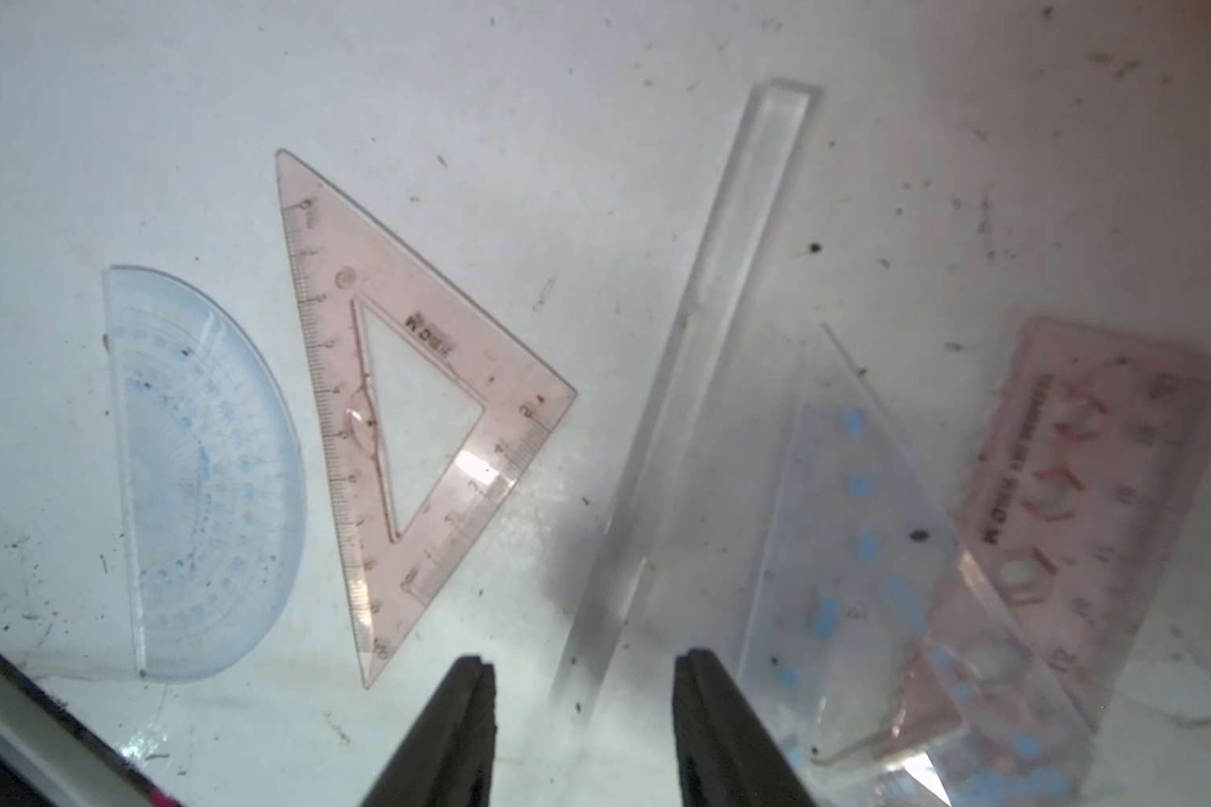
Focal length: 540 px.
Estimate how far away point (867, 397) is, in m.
0.10
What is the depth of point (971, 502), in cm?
9.9
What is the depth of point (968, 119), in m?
0.09
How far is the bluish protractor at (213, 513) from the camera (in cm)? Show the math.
Physical size ~ 9.4 cm
Edges: (191, 285), (228, 666)
Size in the image = sqrt((228 - 191)**2 + (666 - 285)**2) = 383 px
Depth = focal length * physical size / size in the image = 540 * 9.4 / 383 = 13.3 cm
